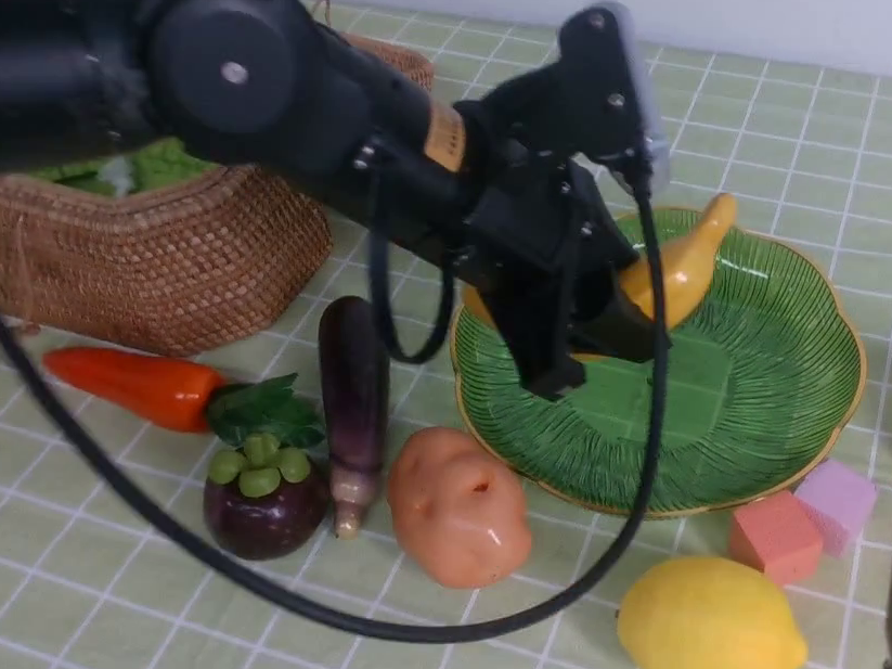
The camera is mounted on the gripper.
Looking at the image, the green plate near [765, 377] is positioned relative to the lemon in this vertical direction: up.
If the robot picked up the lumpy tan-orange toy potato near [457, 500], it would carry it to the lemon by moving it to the right in the frame.
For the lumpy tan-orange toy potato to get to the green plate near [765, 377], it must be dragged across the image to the right.
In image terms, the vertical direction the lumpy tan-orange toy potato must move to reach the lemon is down.
